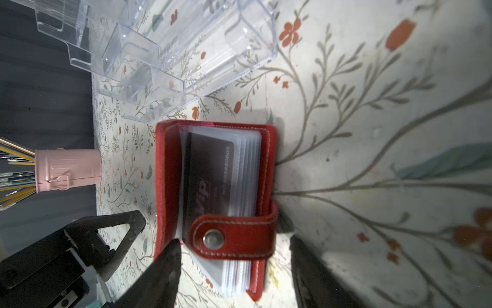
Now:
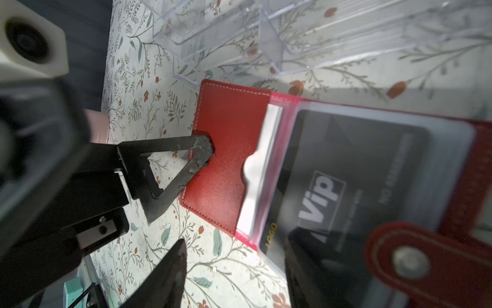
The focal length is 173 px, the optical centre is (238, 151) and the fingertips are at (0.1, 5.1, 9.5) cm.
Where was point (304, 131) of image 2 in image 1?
[191, 150]
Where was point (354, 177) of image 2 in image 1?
[212, 178]
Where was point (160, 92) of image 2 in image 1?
[127, 126]
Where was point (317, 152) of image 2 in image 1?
[198, 163]
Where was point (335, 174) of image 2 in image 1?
[205, 178]
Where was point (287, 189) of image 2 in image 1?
[188, 194]
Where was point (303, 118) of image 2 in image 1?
[190, 139]
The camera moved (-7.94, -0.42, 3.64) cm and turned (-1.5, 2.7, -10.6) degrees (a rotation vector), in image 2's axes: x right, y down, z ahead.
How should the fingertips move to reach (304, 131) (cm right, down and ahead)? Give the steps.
Match in image 1: (191, 150)
Lens distortion: small
Without the rotation = (191, 150) rotated by (1.5, -2.7, 10.6) degrees = (184, 136)
Parallax in x = 184 - 304 = -120 px
Pixels from centre = 184 - 238 = -54 px
Depth = (focal length × move right - pixels from centre × move ahead) / parallax = (173 × (-7.94) - (-54) × 3.64) / (-120) = (-1373.62 - (-196.56)) / (-120) = -1177.06 / (-120) = 9.8 cm
Right of the camera = (x - centre x) × depth / focal length = (304 - 238) × 9.8 / 173 = 3.7 cm
Down from the camera = (y - centre y) × depth / focal length = (131 - 151) × 9.8 / 173 = -1.1 cm
From the fingertips = (right, down, depth) - fingertips = (3.7, -1.1, 9.8) - (0.1, 5.1, 9.5) = (3.6, -6.2, 0.3) cm
Would closing now pinch that exact spot? no
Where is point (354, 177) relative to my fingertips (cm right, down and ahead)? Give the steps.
Match in image 1: (212, 178)
Lens distortion: small
Without the rotation = (212, 178) rotated by (1.5, -2.7, 10.6) degrees = (200, 168)
Parallax in x = 200 - 354 = -154 px
Pixels from centre = 200 - 238 = -38 px
Depth = (focal length × move right - pixels from centre × move ahead) / parallax = (173 × (-7.94) - (-38) × 3.64) / (-154) = (-1373.62 - (-138.32)) / (-154) = -1235.3 / (-154) = 8.0 cm
Right of the camera = (x - centre x) × depth / focal length = (354 - 238) × 8.0 / 173 = 5.4 cm
Down from the camera = (y - centre y) × depth / focal length = (177 - 151) × 8.0 / 173 = 1.2 cm
From the fingertips = (right, down, depth) - fingertips = (5.4, 1.2, 8.0) - (0.1, 5.1, 9.5) = (5.3, -3.9, -1.5) cm
Would closing now pinch that exact spot? no
